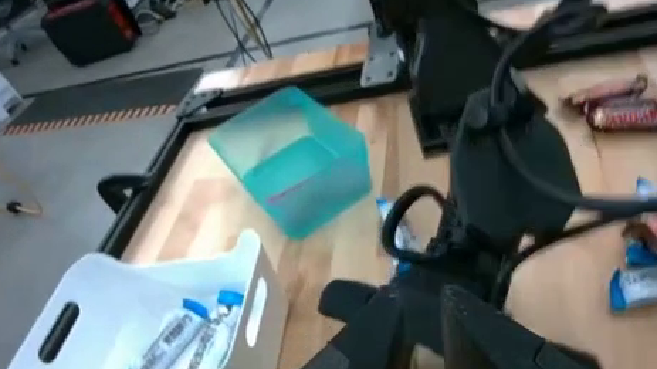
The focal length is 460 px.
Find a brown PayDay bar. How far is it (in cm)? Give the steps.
Location: (582, 100)
Edges: (568, 106), (648, 80)
Apparent span = sqrt((648 - 568)^2 + (106 - 80)^2) = 84 px
Actual span: about 8.8 cm
Distance = focal length * actual span / apparent span = 460 * 8.8 / 84 = 48.2 cm
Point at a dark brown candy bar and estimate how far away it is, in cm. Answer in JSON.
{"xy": [639, 114], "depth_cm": 45.5}
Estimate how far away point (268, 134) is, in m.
0.597
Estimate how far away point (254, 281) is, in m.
0.360
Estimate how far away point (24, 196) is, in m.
2.458
